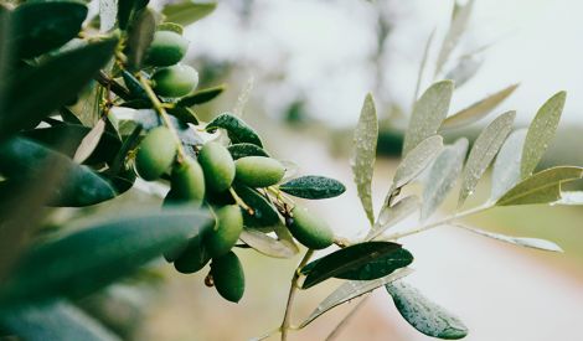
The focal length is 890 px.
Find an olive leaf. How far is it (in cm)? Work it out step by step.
Pixel: (366, 154)
Opposite edges: (369, 93), (371, 225)
Size in pixels = sqrt((371 - 369)^2 + (225 - 93)^2) = 132 px
True size: about 5.8 cm
Depth = focal length * true size / size in pixels = 890 * 5.8 / 132 = 39.1 cm
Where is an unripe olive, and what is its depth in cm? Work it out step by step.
Pixel: (155, 154)
Opposite edges: (144, 179), (166, 128)
Size in pixels = sqrt((166 - 144)^2 + (179 - 128)^2) = 56 px
True size: about 1.9 cm
Depth = focal length * true size / size in pixels = 890 * 1.9 / 56 = 30.2 cm
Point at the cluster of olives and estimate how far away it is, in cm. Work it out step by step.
Pixel: (216, 184)
Opposite edges: (146, 55), (243, 290)
Size in pixels = sqrt((243 - 146)^2 + (290 - 55)^2) = 254 px
True size: about 9.6 cm
Depth = focal length * true size / size in pixels = 890 * 9.6 / 254 = 33.6 cm
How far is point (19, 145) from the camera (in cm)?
28.2
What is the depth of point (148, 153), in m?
0.311
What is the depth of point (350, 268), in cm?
35.3
